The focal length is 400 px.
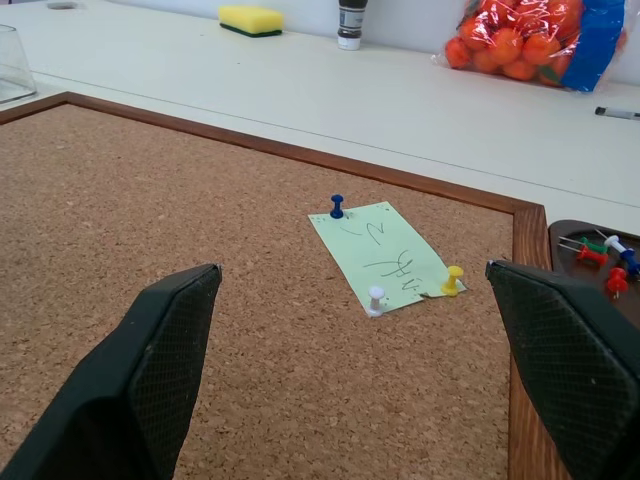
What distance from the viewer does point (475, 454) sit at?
12.3 cm

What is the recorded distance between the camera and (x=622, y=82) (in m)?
0.557

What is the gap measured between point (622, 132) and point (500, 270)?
0.434 m

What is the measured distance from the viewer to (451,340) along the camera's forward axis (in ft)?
0.521

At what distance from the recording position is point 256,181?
0.810ft

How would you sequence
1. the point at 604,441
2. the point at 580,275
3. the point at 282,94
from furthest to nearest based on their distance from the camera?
the point at 282,94
the point at 580,275
the point at 604,441

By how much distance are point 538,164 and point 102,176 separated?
0.326m

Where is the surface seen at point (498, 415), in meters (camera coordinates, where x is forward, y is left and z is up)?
(0.134, -0.063, -0.060)

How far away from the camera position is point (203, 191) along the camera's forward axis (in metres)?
0.233

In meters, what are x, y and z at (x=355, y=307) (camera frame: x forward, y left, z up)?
(0.169, -0.017, -0.029)

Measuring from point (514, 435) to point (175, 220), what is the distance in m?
0.177

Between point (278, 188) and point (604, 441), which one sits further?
point (278, 188)

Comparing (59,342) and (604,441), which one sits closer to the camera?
(604,441)

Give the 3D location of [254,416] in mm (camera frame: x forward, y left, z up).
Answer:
(127, 20, -57)

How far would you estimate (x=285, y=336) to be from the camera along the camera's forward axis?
153 millimetres

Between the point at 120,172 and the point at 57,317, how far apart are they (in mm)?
118

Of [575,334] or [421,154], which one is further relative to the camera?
[421,154]

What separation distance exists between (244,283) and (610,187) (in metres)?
0.294

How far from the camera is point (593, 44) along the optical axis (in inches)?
18.43

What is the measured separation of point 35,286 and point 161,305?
12.8 cm

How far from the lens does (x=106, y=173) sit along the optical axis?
24.1 cm

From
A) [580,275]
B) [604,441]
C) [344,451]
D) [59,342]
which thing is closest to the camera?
[604,441]

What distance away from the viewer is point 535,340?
8.0 cm
